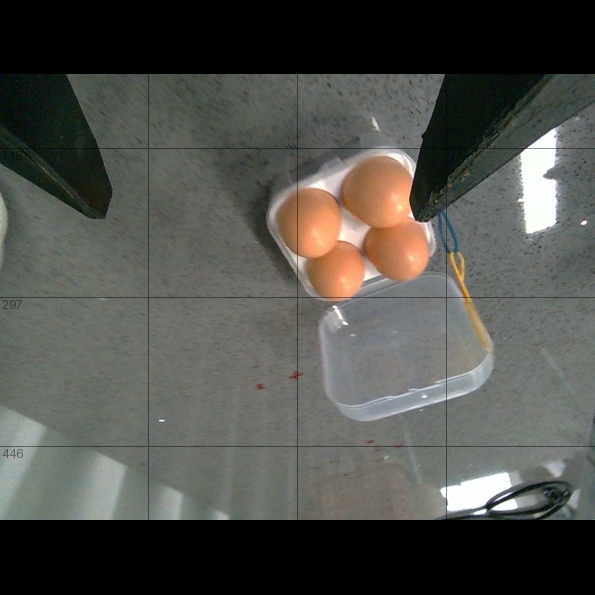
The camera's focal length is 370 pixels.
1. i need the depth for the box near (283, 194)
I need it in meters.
0.233 m
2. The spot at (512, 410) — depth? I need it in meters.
0.519 m
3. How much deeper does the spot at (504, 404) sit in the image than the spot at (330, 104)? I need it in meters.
0.276 m
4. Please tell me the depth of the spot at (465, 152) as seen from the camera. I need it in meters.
0.072 m
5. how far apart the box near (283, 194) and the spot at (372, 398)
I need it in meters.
0.135 m
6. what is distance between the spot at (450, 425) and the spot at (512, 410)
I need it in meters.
0.087 m
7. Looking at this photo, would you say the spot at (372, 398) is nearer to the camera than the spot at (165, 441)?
yes
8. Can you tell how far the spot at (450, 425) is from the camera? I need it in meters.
0.539 m
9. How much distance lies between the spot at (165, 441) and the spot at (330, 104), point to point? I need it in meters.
0.491 m
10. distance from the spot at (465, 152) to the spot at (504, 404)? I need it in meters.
0.533 m
